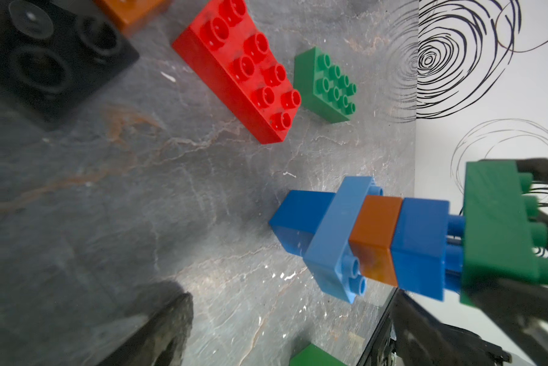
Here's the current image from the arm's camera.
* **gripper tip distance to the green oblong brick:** 9.2 cm
